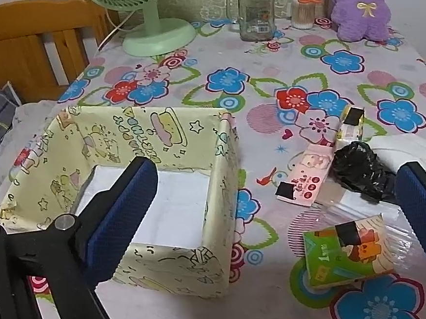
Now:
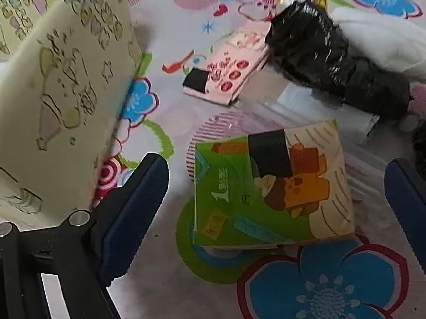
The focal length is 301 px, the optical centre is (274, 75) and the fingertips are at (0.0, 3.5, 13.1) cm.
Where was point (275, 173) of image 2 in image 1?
[352, 243]
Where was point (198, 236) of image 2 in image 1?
[311, 281]
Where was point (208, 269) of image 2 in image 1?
[312, 301]
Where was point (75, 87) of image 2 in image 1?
[229, 206]
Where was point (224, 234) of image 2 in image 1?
[328, 277]
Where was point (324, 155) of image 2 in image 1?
[377, 232]
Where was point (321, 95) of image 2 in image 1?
[367, 197]
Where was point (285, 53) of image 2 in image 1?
[345, 174]
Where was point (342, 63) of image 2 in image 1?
[380, 178]
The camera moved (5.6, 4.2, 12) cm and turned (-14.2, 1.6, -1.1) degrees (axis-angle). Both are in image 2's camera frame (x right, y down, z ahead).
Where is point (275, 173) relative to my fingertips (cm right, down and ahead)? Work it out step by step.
In image 1: (352, 243)
Lens distortion: too large to triangulate
Depth by eye ≈ 12.5 cm
Right of the camera = (x - centre x) · depth / focal length = (275 - 274) · 12.5 / 301 = 0.0 cm
Down from the camera = (y - centre y) · depth / focal length = (173 - 75) · 12.5 / 301 = 4.1 cm
From the fingertips = (right, down, depth) - fingertips = (0.0, 4.1, 12.5) - (0.0, 3.5, 13.1) = (0.0, 0.6, -0.6) cm
Between the fingers? yes
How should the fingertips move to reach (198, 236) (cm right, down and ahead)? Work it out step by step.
In image 1: (311, 281)
Lens distortion: too large to triangulate
Depth by eye ≈ 11.7 cm
Right of the camera ≈ -3.4 cm
Down from the camera ≈ 7.2 cm
From the fingertips = (right, down, depth) - fingertips = (-3.4, 7.2, 11.7) - (0.0, 3.5, 13.1) = (-3.4, 3.7, -1.4) cm
Between the fingers? no
